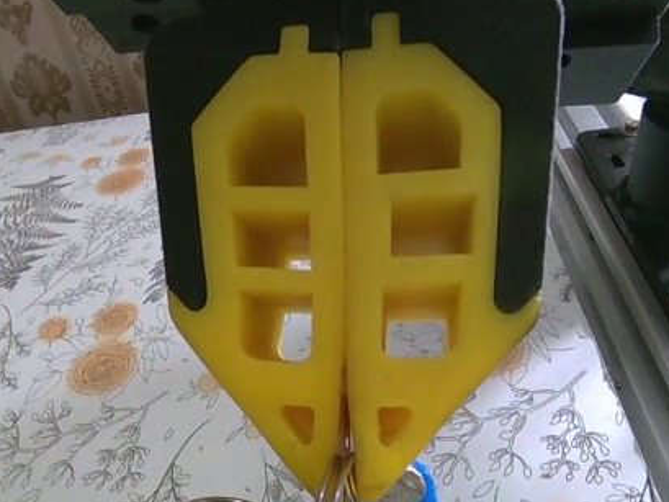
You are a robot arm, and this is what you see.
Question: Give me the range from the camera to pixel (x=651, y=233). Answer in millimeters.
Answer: ~361 mm.

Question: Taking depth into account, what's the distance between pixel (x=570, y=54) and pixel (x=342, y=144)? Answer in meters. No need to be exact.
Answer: ~0.06 m.

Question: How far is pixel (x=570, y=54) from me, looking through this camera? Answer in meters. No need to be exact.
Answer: ~0.12 m.

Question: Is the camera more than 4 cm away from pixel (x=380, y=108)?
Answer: Yes.

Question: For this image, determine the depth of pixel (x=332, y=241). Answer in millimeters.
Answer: ~85 mm.

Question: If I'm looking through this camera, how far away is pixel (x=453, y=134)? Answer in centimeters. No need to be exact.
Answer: ~8 cm.

